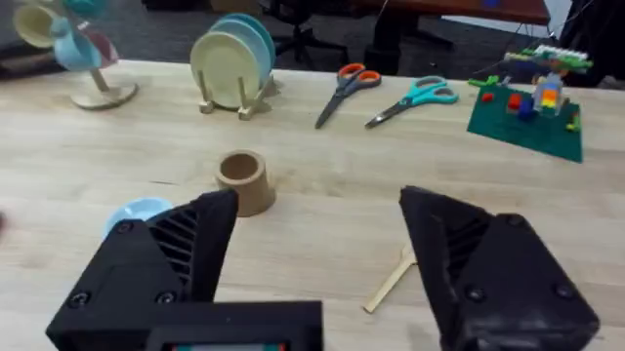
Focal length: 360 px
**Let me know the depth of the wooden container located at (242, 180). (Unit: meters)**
0.394

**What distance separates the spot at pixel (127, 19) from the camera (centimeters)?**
284.6

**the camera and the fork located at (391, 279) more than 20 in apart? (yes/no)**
No.

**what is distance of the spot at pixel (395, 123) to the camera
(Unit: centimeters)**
56.7

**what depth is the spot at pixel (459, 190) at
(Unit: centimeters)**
46.8

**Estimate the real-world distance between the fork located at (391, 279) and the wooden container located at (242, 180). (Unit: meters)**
0.190

